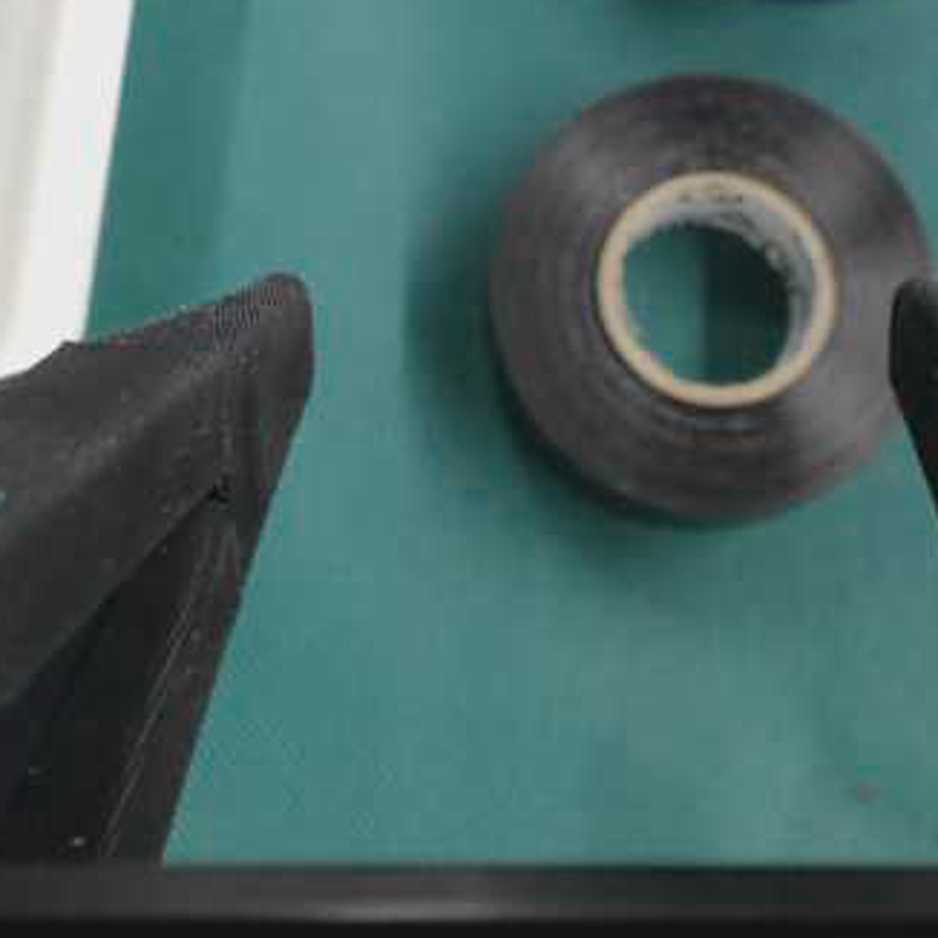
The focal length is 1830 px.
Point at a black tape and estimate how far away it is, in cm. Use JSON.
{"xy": [660, 453], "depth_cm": 27.5}
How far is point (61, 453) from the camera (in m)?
0.112
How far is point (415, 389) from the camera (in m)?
0.291
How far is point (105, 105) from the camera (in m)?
0.255
